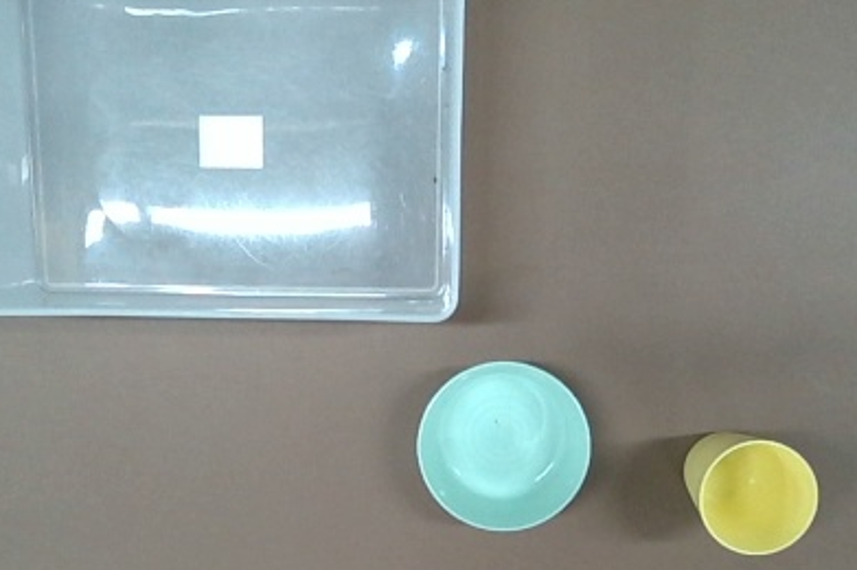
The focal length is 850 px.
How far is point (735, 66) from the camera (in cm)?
58.6
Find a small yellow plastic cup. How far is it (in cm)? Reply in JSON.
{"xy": [755, 492], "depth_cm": 58.9}
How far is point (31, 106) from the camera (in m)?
0.600
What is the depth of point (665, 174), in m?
0.599
